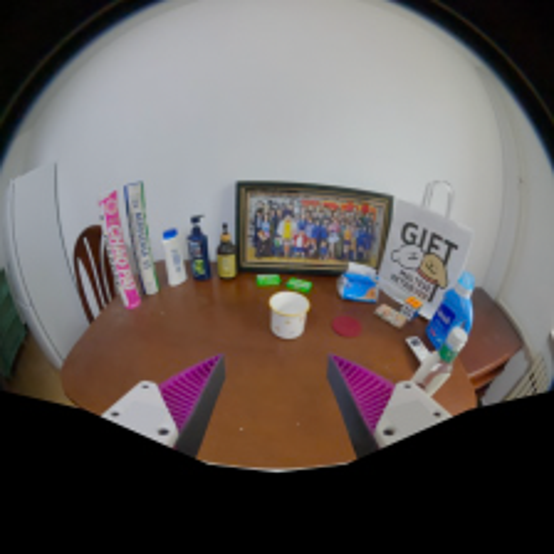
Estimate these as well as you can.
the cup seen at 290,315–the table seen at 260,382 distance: 16.7 centimeters
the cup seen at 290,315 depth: 49.4 centimeters
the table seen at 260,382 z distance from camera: 42.3 centimeters
